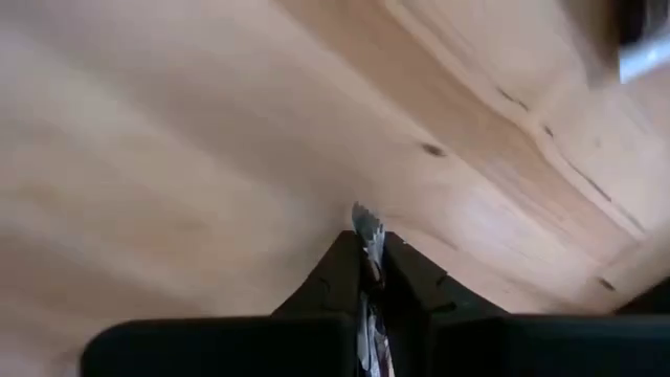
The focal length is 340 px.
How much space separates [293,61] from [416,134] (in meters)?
0.040

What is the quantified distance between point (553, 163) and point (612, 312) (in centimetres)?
8.9

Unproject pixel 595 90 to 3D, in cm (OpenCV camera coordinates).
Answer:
(7.3, -2.8, 9.7)

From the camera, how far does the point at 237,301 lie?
12.7 cm

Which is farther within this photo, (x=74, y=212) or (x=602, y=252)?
(x=602, y=252)

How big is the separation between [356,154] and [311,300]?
5.0 centimetres

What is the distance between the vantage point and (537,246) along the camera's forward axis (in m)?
0.125

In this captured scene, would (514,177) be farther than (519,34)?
Yes

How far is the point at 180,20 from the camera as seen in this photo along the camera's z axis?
0.264 ft

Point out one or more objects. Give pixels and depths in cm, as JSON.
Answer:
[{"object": "table", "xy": [188, 157], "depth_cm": 9.8}, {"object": "silvery wrapped candy", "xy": [365, 236], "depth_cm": 10.3}]

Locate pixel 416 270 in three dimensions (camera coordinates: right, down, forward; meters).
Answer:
(0.017, 0.019, 0.077)

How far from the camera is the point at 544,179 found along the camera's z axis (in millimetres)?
111

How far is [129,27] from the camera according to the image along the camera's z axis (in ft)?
0.264

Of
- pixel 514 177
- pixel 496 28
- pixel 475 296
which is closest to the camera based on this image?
pixel 475 296

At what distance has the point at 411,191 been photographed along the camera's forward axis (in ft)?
0.358

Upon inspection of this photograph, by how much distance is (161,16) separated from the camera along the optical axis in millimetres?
80

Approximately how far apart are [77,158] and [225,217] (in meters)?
0.043

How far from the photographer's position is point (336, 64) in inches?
3.48
